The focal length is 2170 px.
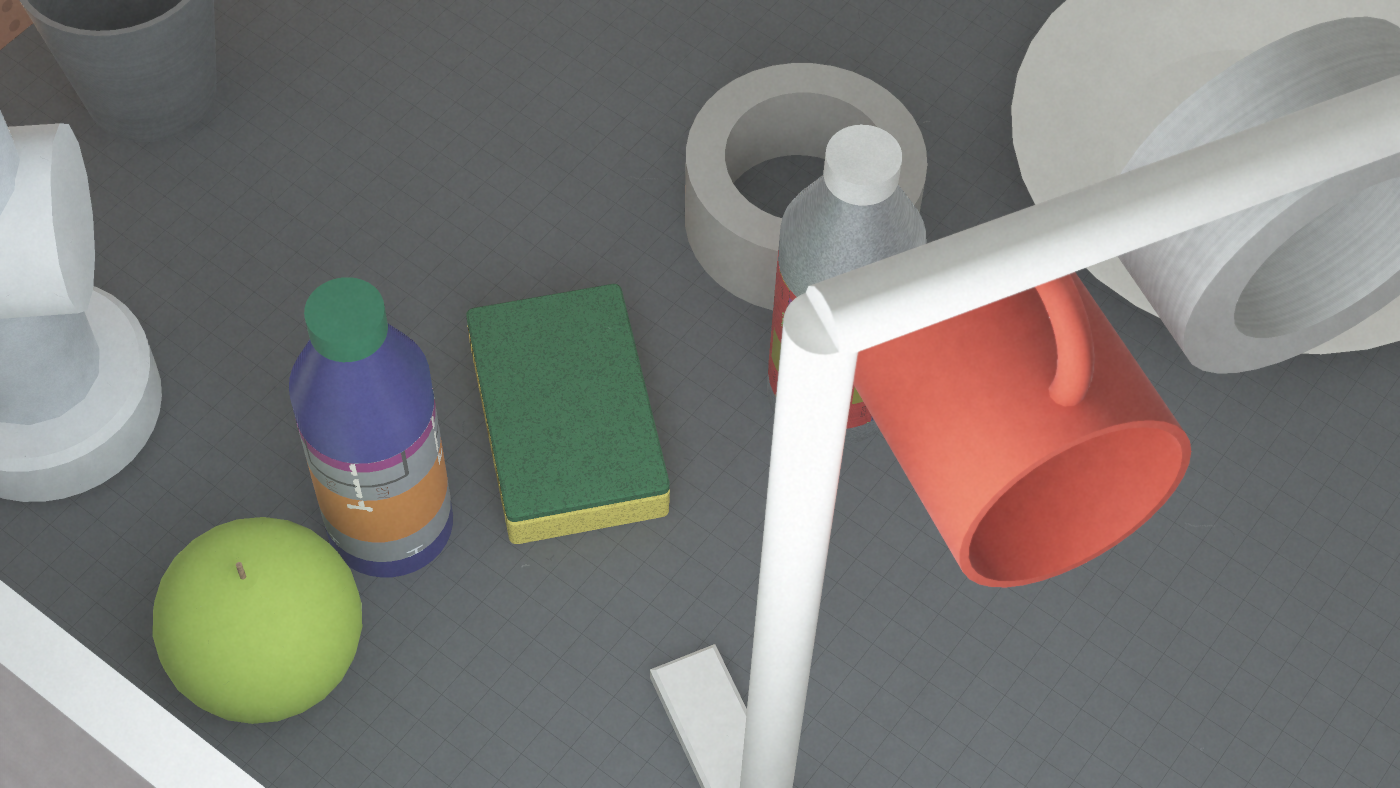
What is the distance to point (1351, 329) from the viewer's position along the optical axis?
0.998 metres

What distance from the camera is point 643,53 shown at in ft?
3.614

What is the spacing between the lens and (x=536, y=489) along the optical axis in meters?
0.937

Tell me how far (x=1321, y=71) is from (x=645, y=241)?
1.493ft

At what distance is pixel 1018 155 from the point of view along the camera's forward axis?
40.97 inches

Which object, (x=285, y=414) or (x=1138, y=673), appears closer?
(x=1138, y=673)

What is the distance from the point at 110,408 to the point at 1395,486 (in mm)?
572

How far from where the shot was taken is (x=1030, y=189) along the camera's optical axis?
1030 mm

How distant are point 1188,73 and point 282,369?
18.66 inches

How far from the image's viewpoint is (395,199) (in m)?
1.051

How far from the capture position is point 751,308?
1.021m

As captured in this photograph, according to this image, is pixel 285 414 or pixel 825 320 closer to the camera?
pixel 825 320

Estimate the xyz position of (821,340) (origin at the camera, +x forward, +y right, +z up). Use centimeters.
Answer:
(56.3, 3.1, 1.4)

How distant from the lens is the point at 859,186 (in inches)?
33.19

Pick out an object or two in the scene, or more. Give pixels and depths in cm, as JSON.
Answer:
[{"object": "bottle", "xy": [370, 433], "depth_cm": 84.3}, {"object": "mug", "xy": [1017, 415], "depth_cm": 61.2}]

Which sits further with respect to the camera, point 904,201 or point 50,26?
point 50,26

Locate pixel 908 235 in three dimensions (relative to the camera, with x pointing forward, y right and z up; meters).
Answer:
(0.878, 0.084, 0.064)

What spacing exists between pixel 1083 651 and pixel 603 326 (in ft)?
0.841
